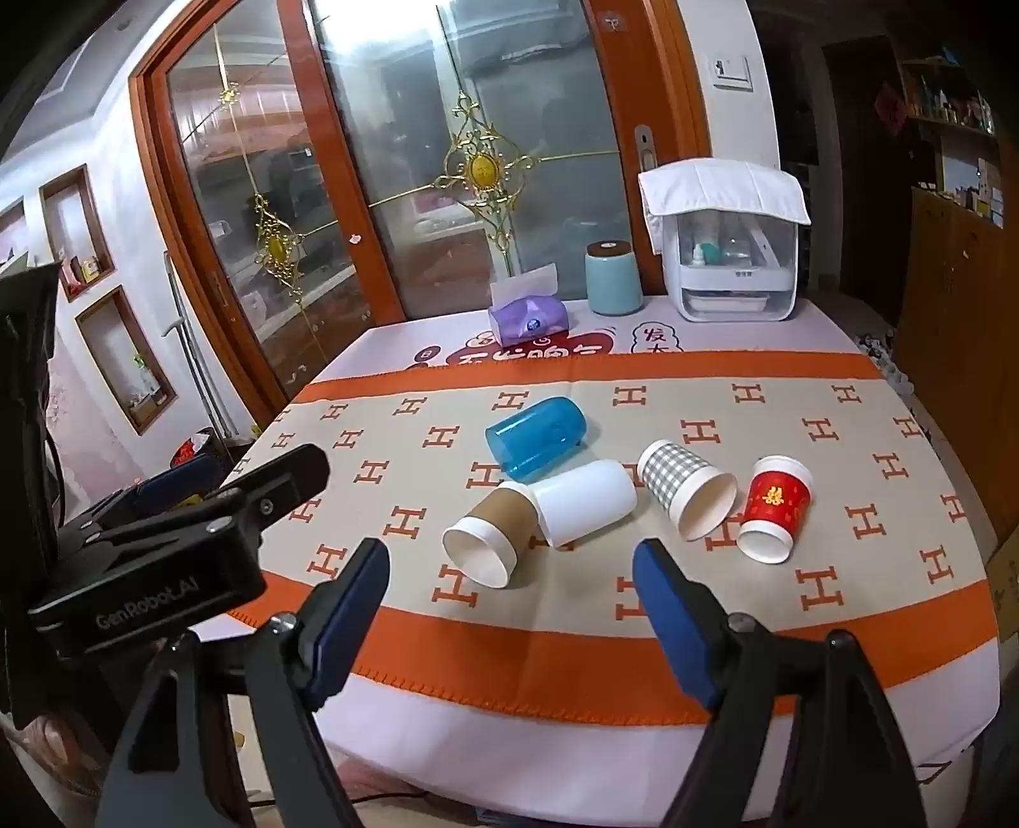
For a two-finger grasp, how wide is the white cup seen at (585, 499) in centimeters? 6.0 cm
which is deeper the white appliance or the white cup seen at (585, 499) the white appliance
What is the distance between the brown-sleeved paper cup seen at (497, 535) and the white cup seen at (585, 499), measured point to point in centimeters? 8.6 cm
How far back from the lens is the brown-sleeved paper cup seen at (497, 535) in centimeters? 31.6 cm
